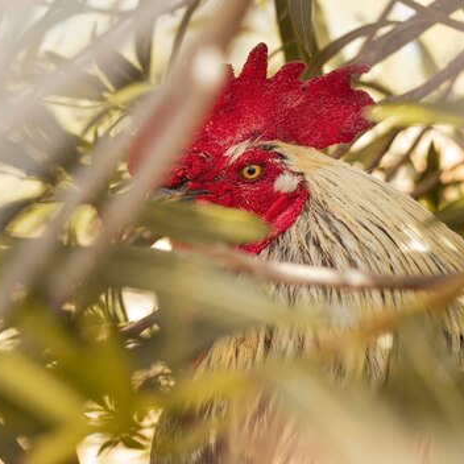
[INFO] camera-nearest of the point at (x=259, y=339) and the point at (x=194, y=276): the point at (x=194, y=276)
[INFO] true distance the green leaf seen at (x=202, y=288) to the dry brown stick seen at (x=320, y=274): 0.074 metres
[INFO] camera depth of the dry brown stick seen at (x=320, y=274): 0.579 metres
[INFO] dist the point at (x=326, y=190) to the point at (x=458, y=112): 0.192 metres
